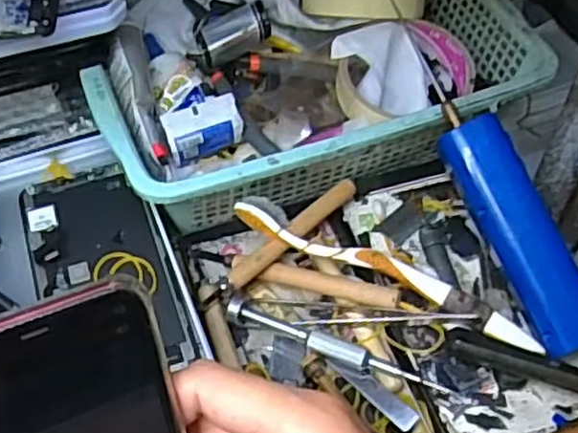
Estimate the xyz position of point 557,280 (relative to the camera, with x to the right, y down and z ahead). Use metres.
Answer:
(0.136, 0.033, 0.367)

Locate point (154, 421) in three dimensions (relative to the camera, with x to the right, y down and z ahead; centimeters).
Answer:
(-4.6, 7.0, 23.9)

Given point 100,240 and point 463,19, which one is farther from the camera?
point 463,19

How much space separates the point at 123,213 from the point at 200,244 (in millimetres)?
53

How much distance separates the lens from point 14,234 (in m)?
0.400

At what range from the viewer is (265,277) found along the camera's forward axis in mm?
410

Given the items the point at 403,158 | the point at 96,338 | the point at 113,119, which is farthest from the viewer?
the point at 403,158

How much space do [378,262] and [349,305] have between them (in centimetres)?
2.9

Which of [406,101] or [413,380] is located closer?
[413,380]

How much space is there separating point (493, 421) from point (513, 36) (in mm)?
237

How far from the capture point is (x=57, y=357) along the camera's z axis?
218mm

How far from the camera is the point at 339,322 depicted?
390 mm

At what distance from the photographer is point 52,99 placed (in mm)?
425

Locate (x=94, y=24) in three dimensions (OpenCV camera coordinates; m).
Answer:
(-0.107, -0.106, 0.384)

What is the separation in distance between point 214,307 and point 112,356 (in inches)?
6.66

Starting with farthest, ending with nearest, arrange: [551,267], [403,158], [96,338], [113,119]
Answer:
1. [403,158]
2. [113,119]
3. [551,267]
4. [96,338]

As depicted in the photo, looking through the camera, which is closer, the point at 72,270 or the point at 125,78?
the point at 72,270

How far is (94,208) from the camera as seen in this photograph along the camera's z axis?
0.412 metres

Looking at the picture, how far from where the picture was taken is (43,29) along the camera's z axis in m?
0.342

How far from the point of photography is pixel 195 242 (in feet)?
1.436

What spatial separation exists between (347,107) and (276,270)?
120 millimetres

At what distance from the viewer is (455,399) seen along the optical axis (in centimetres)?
37.6

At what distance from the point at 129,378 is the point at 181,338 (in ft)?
0.439
